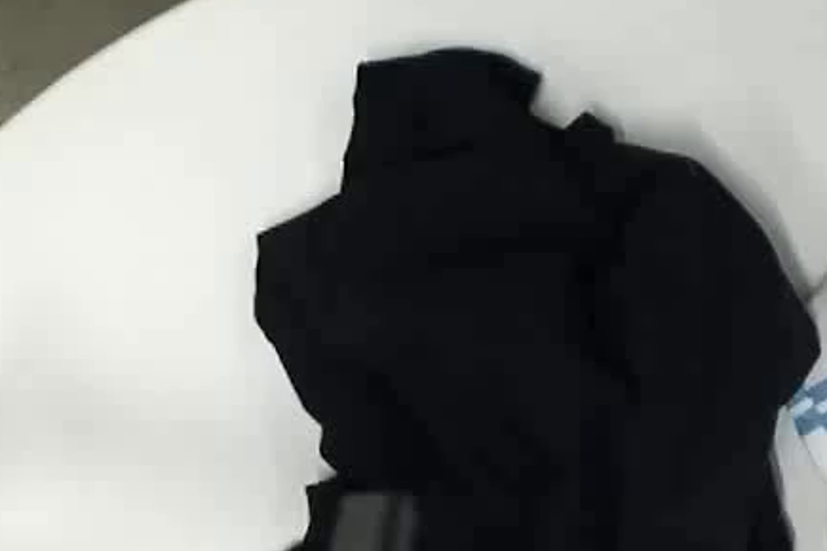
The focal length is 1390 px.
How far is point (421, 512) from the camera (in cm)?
62.5
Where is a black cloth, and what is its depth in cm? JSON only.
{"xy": [531, 316], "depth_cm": 58.1}
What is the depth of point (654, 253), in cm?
60.9
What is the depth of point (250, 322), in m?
0.683
